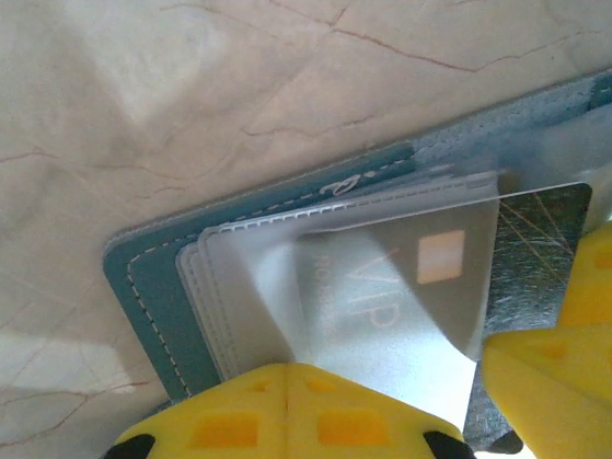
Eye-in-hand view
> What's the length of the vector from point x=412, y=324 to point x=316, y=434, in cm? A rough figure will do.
Looks like 4 cm.
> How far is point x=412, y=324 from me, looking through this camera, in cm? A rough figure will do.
Approximately 10 cm.
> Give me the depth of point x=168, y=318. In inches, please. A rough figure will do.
3 in from the camera.
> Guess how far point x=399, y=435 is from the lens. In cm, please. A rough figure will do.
6 cm or so.
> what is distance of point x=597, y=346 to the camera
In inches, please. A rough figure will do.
Roughly 3 in.
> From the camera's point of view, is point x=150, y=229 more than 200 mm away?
no
